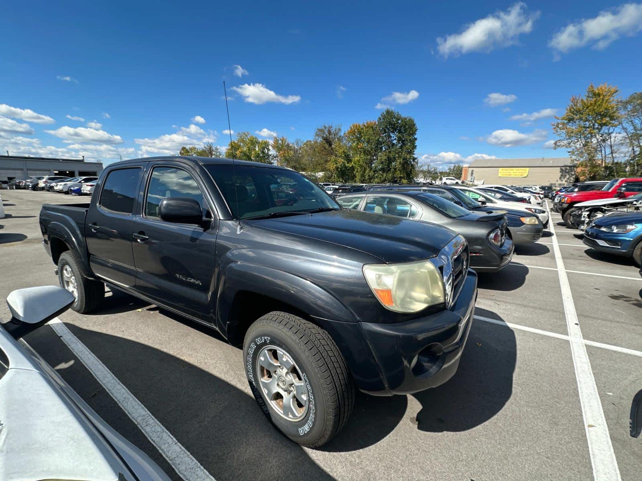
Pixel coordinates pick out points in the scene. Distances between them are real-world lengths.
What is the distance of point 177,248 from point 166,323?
64.7 inches

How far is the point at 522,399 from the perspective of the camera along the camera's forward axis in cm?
252

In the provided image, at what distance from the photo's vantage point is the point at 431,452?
6.57 ft

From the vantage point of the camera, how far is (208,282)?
7.86 ft

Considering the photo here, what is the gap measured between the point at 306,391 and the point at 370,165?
54.6 meters

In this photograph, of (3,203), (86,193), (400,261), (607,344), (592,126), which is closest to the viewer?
(400,261)

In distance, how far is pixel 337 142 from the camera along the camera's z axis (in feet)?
183

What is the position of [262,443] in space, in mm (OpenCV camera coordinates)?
(-387, 1335, 2074)

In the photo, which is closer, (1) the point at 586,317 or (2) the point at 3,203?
(1) the point at 586,317

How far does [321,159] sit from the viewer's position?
5644 cm

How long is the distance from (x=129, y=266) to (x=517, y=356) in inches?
156

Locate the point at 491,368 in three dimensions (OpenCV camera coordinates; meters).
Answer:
(1.59, 1.19, 2.94)

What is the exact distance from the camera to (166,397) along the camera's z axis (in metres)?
2.49

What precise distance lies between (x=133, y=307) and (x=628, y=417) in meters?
5.17

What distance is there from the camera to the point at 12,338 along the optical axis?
4.58 feet

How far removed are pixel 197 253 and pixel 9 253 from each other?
821cm

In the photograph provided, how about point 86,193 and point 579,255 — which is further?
point 86,193

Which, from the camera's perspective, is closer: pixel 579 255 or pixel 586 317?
pixel 586 317

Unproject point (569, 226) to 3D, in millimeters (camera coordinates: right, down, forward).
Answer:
(10037, -576, 12742)

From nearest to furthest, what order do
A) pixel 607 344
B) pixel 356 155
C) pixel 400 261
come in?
pixel 400 261
pixel 607 344
pixel 356 155

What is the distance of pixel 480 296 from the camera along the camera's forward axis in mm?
4824

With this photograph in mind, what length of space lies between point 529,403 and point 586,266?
233 inches

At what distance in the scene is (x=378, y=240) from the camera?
204cm
